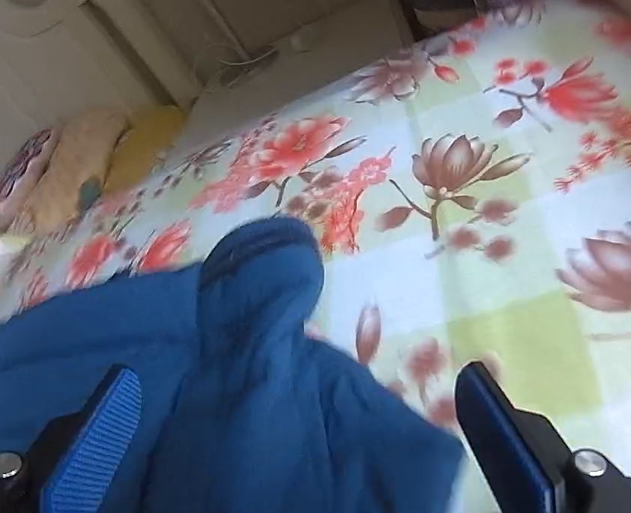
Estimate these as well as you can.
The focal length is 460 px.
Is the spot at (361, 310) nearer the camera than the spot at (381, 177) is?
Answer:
Yes
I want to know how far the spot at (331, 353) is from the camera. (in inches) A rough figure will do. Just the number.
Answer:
8
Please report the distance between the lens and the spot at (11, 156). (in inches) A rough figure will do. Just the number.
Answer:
53
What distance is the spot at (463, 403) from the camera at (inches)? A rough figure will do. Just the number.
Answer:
4
